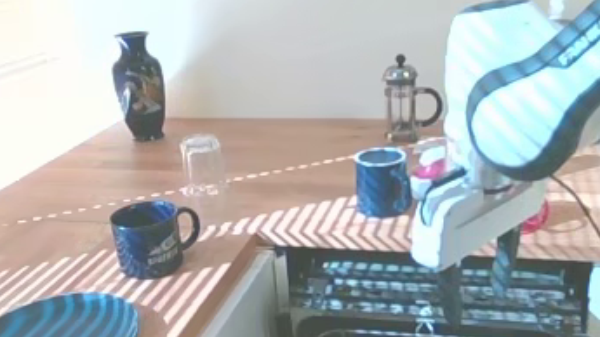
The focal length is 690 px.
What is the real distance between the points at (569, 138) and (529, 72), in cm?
6.1
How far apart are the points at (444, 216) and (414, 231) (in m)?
0.038
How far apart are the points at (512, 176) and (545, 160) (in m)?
0.035
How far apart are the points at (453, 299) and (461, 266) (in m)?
0.042
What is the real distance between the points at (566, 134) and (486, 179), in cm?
16.4
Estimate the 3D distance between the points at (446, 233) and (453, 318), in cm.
13.4
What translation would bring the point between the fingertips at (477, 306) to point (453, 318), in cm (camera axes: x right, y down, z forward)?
-3.6, 0.9, -3.2
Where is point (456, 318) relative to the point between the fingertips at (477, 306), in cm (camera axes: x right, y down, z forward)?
-3.3, 0.8, -3.7
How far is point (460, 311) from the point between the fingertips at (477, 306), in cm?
5.3
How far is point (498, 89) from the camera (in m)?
0.562
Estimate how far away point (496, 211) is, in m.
0.752
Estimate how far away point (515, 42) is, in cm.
64.4
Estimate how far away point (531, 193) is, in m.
0.790
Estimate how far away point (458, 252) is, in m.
0.726
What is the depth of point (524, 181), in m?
0.591
